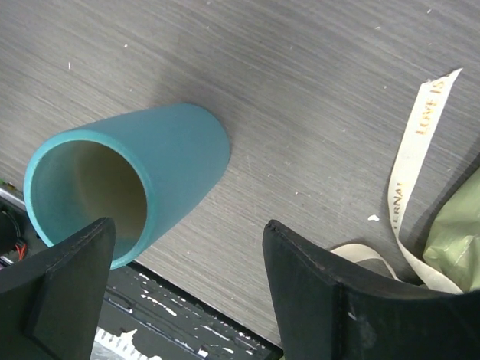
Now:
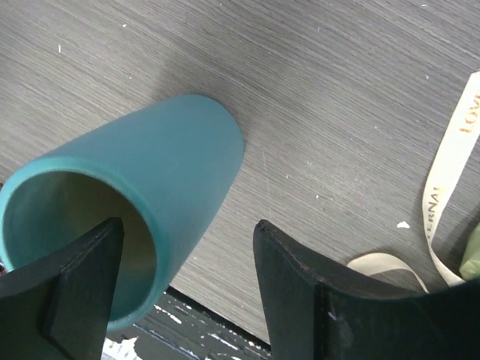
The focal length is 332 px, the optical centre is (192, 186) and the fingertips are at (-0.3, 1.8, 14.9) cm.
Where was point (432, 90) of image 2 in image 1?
[389, 97]
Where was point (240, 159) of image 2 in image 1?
[227, 160]
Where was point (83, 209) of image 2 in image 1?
[95, 188]
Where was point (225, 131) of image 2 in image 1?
[213, 135]
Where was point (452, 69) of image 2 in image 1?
[404, 80]
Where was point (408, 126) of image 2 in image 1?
[372, 129]
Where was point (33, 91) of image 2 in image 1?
[45, 103]
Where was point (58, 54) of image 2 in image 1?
[68, 71]
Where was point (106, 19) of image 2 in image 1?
[110, 40]
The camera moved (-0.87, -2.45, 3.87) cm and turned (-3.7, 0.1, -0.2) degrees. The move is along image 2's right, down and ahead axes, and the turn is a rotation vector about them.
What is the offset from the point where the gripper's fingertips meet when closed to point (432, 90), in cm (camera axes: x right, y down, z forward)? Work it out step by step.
In image 1: (389, 97)
Lens distortion: small
With the camera's turn undone = (389, 97) rotated by (3.7, -0.1, 0.2) degrees = (392, 74)
Parallax in x = 392 - 432 = -40 px
Pixels from centre = 392 - 192 = 200 px
Depth = (focal length × move right - pixels from centre × move ahead) / parallax = (332 × (-0.87) - 200 × 3.87) / (-40) = (-288.84 - 774) / (-40) = -1062.84 / (-40) = 26.6 cm
Right of the camera ≈ 19.5 cm
Down from the camera ≈ -7.8 cm
Offset = (right, down, depth) - fingertips = (19.5, -7.8, 26.6) - (-0.3, 1.8, 14.9) = (19.8, -9.6, 11.7) cm
Between the fingers? no
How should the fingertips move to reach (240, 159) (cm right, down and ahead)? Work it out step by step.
In image 1: (227, 160)
Lens distortion: small
With the camera's turn undone = (227, 160) rotated by (3.7, -0.1, 0.2) degrees = (227, 138)
Parallax in y = 138 - 159 = -21 px
Pixels from centre = 138 - 186 = -48 px
Depth = (focal length × move down - pixels from centre × move ahead) / parallax = (332 × (-2.45) - (-48) × 3.87) / (-21) = (-813.4 - (-185.76)) / (-21) = -627.64 / (-21) = 29.9 cm
Right of the camera = (x - centre x) × depth / focal length = (240 - 192) × 29.9 / 332 = 4.3 cm
Down from the camera = (y - centre y) × depth / focal length = (159 - 186) × 29.9 / 332 = -2.4 cm
Offset = (right, down, depth) - fingertips = (4.3, -2.4, 29.9) - (-0.3, 1.8, 14.9) = (4.6, -4.2, 15.0) cm
Between the fingers? no
